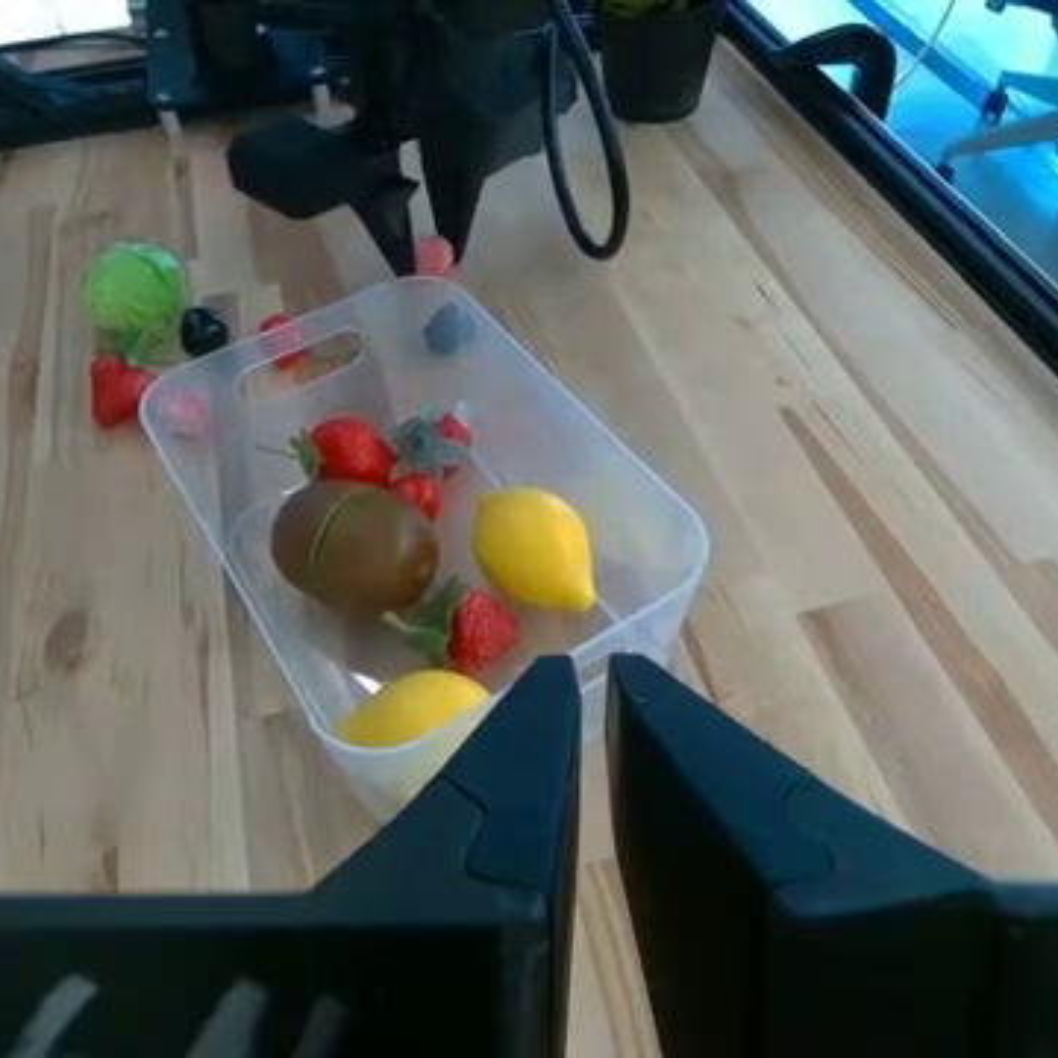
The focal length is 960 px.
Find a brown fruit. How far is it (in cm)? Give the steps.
Pixel: (351, 539)
Opposite edges: (279, 509), (426, 582)
Apparent span = sqrt((426 - 279)**2 + (582 - 509)**2) = 164 px
Physical span ~ 6.3 cm
Distance from the camera = focal length * physical span / apparent span = 960 * 6.3 / 164 = 36.9 cm
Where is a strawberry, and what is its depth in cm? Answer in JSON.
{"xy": [462, 627], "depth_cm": 33.9}
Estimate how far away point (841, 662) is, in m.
0.372
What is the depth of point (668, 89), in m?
0.632
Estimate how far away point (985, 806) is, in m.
0.332
